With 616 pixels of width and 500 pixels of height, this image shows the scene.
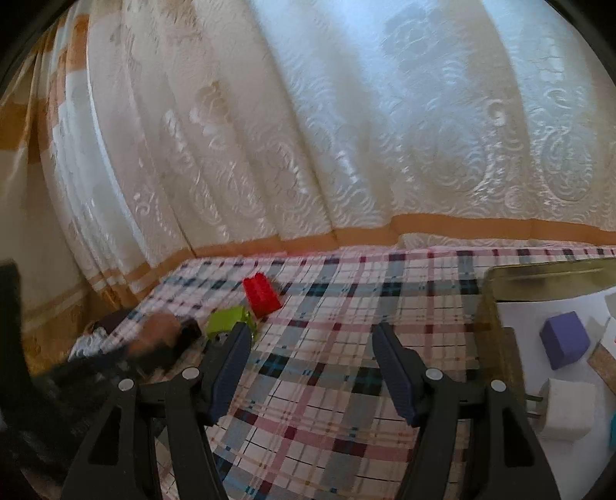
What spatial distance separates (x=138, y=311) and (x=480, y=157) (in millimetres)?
570

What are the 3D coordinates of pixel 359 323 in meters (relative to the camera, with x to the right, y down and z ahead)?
(0.044, 0.054, 0.211)

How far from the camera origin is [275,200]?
12.61 inches

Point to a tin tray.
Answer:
[539, 269]

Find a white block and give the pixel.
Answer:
(570,408)

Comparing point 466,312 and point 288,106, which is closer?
point 466,312

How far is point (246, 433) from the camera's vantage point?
0.140m

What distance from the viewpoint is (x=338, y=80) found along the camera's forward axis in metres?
0.198

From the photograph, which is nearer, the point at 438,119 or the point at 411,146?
the point at 438,119

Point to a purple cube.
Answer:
(564, 339)

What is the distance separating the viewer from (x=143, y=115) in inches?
11.31

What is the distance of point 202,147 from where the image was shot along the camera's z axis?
0.999 feet

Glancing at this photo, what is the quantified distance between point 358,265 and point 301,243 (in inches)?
3.87

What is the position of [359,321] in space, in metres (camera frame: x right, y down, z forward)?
(0.045, 0.053, 0.212)

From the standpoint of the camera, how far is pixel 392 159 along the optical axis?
0.834ft

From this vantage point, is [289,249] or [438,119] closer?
[438,119]

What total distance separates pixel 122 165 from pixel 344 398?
54.5 centimetres

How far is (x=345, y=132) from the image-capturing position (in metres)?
0.228

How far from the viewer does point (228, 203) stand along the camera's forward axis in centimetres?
35.3
